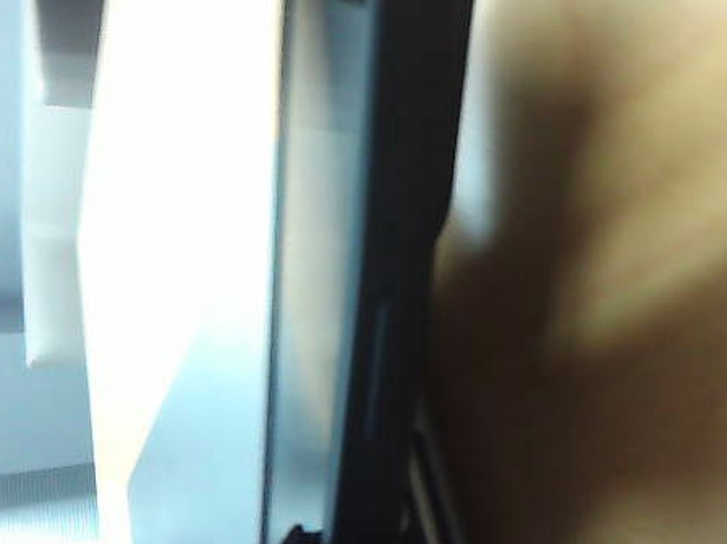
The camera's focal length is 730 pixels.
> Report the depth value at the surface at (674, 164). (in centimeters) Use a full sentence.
The depth of the surface at (674, 164) is 9.5 cm.
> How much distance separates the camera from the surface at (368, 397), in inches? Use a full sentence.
Looking through the camera, the surface at (368, 397) is about 3.2 in away.
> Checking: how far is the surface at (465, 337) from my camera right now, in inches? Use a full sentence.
In camera coordinates, the surface at (465, 337) has a depth of 5.5 in.
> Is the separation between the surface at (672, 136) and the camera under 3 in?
No
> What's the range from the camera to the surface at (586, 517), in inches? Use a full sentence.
The distance from the camera to the surface at (586, 517) is 4.5 in.
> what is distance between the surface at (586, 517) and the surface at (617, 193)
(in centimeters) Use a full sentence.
The vector from the surface at (586, 517) to the surface at (617, 193) has a length of 5.1 cm.
